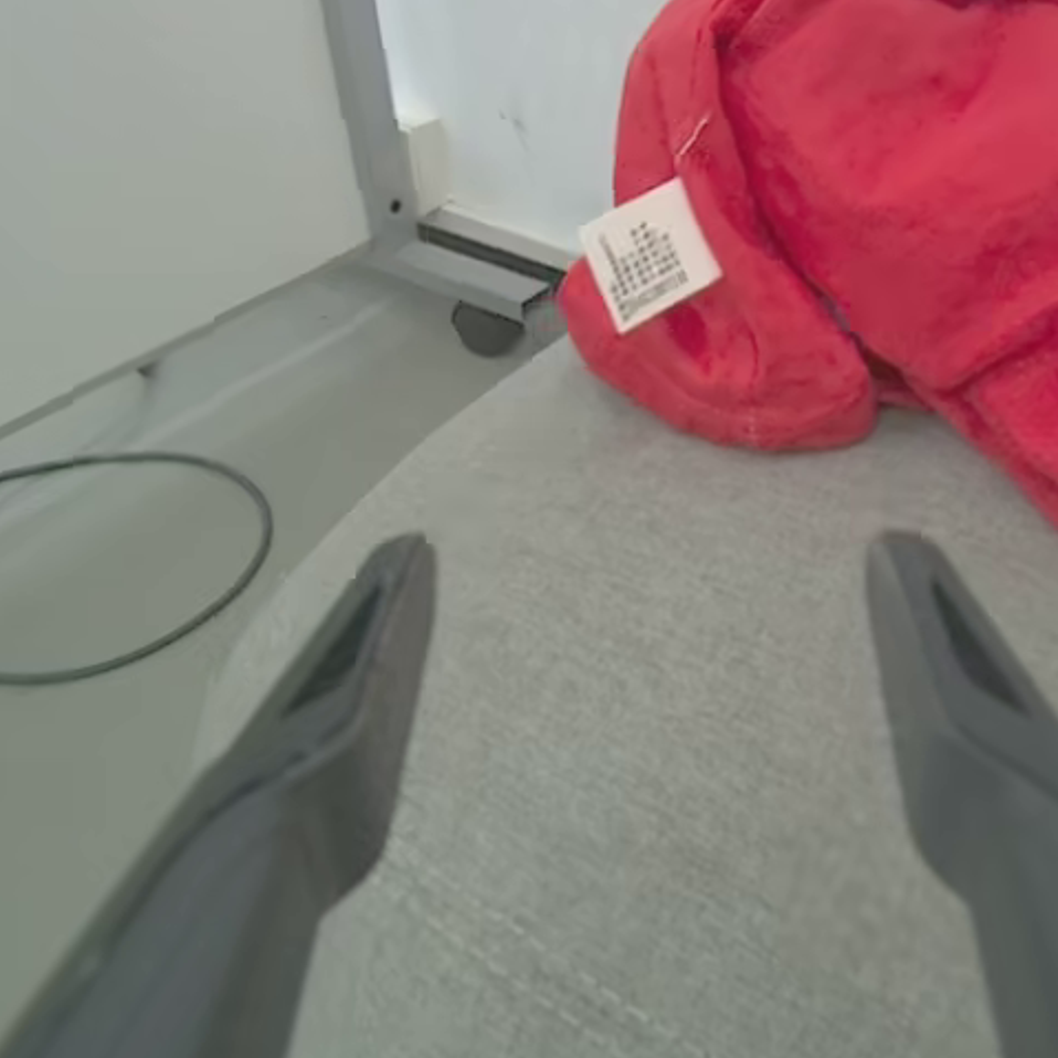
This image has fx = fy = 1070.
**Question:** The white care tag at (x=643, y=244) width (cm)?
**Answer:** 3.0 cm.

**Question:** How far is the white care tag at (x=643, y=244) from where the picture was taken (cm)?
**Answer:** 25.8 cm.

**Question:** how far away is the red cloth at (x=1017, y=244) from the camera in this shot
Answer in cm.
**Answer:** 24.7 cm.

